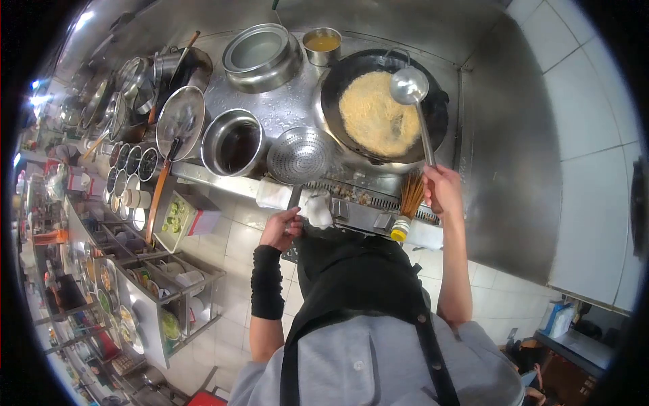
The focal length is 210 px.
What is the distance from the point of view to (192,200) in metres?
1.511

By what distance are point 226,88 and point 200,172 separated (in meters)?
0.474

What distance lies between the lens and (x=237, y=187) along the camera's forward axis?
2.529 feet

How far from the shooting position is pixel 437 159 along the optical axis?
78.6 centimetres

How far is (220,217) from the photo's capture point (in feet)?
5.331

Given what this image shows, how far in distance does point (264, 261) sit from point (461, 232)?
0.435m

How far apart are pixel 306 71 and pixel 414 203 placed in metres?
0.768

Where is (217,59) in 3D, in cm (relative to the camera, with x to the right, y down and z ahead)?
(-63.8, -83.9, 81.8)

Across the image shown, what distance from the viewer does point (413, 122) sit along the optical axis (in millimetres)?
660

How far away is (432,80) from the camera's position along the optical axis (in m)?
0.634

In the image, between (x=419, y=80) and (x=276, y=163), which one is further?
(x=276, y=163)

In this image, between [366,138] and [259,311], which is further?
[366,138]

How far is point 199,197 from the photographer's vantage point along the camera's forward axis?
1563 mm

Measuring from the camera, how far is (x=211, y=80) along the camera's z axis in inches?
32.72

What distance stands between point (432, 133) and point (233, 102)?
0.892m

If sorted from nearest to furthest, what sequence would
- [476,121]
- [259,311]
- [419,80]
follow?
[259,311], [419,80], [476,121]

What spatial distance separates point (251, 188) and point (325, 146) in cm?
32.3

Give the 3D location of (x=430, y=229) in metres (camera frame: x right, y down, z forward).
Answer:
(0.371, 0.081, 0.711)

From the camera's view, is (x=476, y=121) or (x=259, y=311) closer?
(x=259, y=311)

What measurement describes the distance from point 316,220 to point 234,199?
1.182m

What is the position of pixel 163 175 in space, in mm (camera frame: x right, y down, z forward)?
(-640, -124, 597)

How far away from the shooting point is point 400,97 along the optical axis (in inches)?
24.44

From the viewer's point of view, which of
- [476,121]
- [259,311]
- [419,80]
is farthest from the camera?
[476,121]
